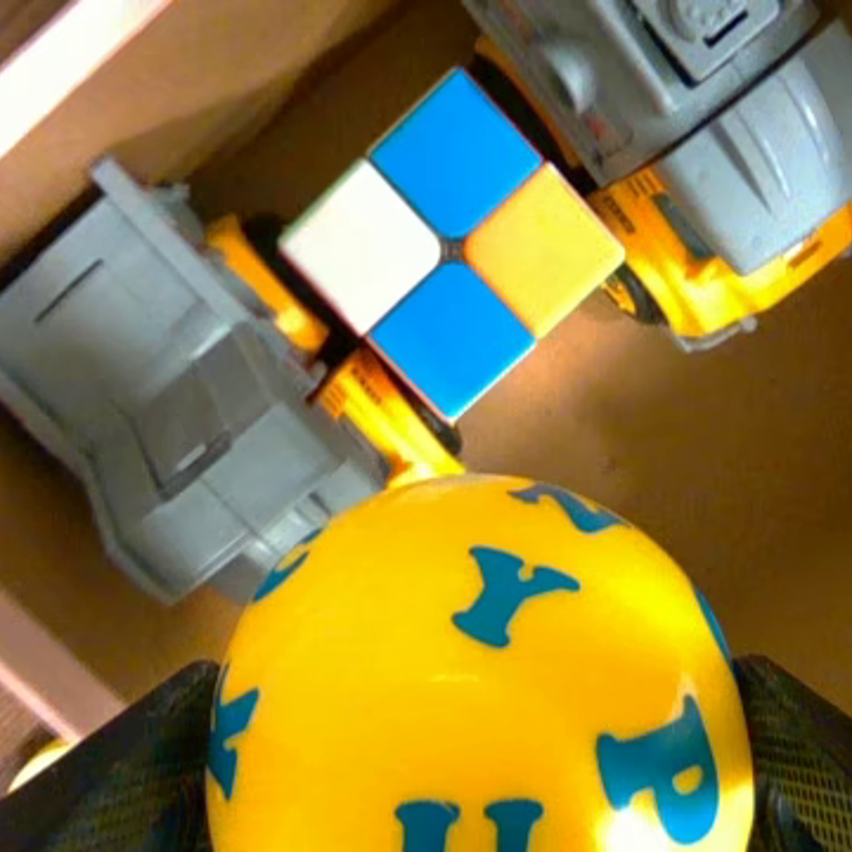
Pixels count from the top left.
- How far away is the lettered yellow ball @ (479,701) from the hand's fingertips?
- Approximately 23 mm.
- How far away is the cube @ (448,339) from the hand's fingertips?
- Approximately 82 mm.
